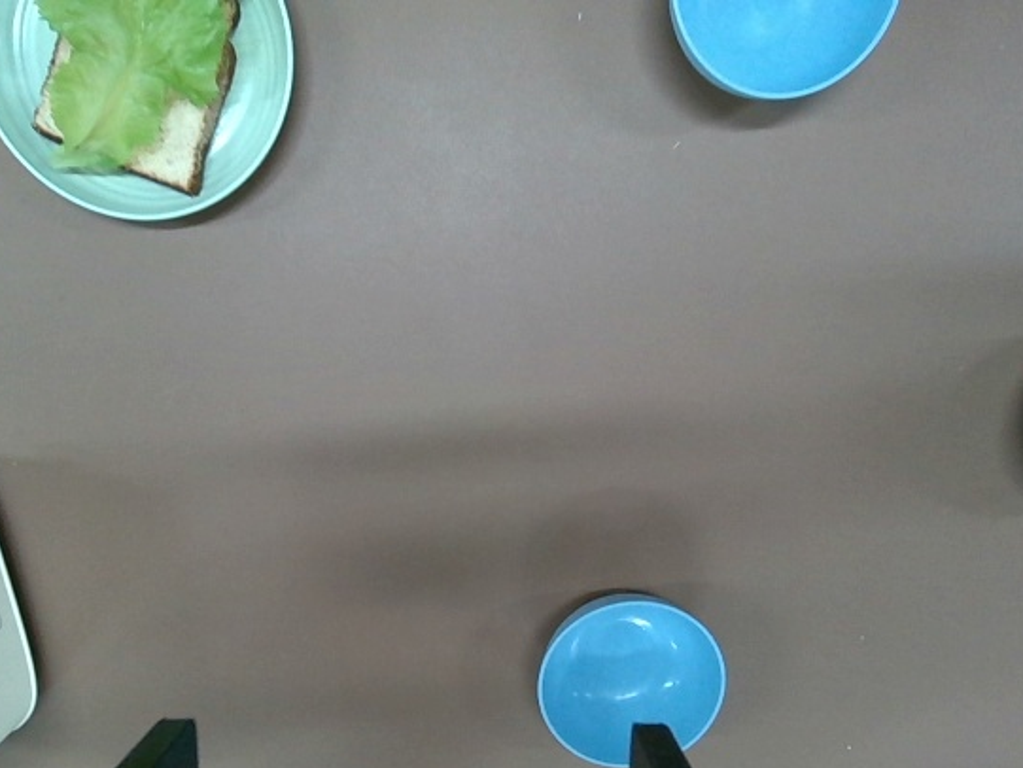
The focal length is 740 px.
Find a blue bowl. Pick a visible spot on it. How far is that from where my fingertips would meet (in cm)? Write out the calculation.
Where the fingertips would meet: pixel (417, 739), depth ≈ 16.4 cm
Blue bowl: pixel (632, 661), depth ≈ 56.3 cm
Ahead = object depth − fingertip depth = 56.3 − 16.4 = 39.9 cm
Right of the fingertips ≈ 14.0 cm
Down from the fingertips ≈ 9.1 cm
Distance = √(ahead² + right² + down²) = √(39.9² + 14.0² + 9.1²) = 43.3 cm
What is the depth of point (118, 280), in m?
0.497
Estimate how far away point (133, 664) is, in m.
0.568
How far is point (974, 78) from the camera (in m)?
0.469
